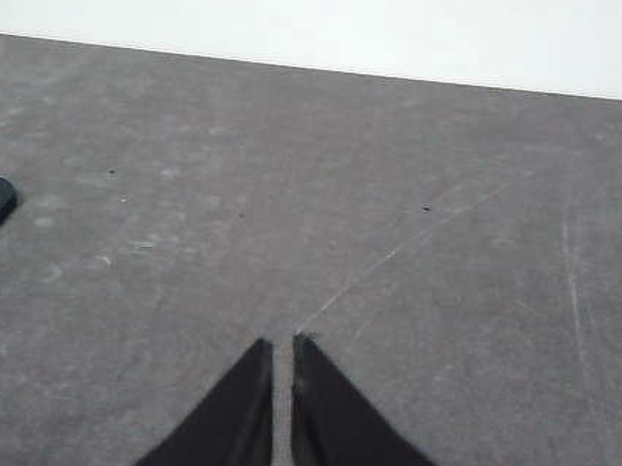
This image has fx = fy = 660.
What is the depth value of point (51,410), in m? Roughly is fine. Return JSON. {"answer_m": 0.28}
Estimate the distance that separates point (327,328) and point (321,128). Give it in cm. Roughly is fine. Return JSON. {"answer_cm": 27}
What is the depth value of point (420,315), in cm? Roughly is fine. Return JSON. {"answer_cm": 36}
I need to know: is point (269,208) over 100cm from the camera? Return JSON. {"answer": false}
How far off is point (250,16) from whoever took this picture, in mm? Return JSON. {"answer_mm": 703}
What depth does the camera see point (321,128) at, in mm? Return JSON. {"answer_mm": 577}
